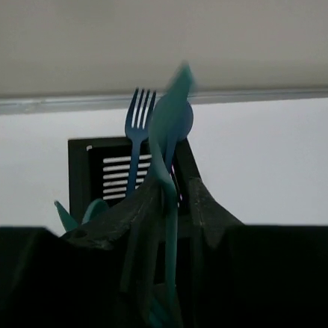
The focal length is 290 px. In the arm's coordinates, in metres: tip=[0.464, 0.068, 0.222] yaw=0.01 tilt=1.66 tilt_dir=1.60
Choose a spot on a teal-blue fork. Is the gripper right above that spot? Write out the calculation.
Teal-blue fork: pixel (140, 113)
Where the gripper would land: (173, 184)
Gap right in the picture ≈ -0.026 m
Gap up in the picture ≈ 0.106 m
Picture right, in the arm's axes = (cos(yaw), sin(yaw)) = (cos(0.01), sin(0.01)) = (1.000, 0.010)
Picture up, in the arm's axes = (-sin(yaw), cos(yaw)) = (-0.010, 1.000)
Move = gap right * picture right + gap up * picture up = -0.026 * (1.000, 0.010) + 0.106 * (-0.010, 1.000) = (-0.027, 0.106) m
Goal = tip + move = (0.464, 0.068) + (-0.027, 0.106) = (0.437, 0.174) m
Distance to move = sqrt((-0.027)^2 + 0.106^2) = 0.109 m
Lined up (within 0.02 m)? 0.109 >= 0.02, so no
